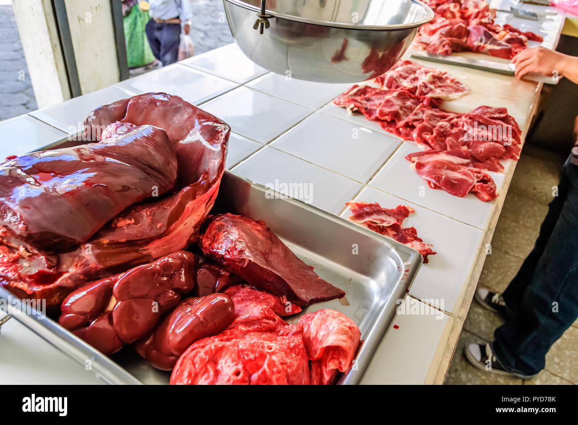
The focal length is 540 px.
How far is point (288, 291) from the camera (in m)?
1.074
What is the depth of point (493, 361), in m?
1.615
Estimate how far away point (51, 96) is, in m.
1.831
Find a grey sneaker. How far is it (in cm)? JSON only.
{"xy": [488, 361], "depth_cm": 160.5}
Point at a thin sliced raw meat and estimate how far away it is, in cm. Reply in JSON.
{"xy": [422, 81], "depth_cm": 187.1}
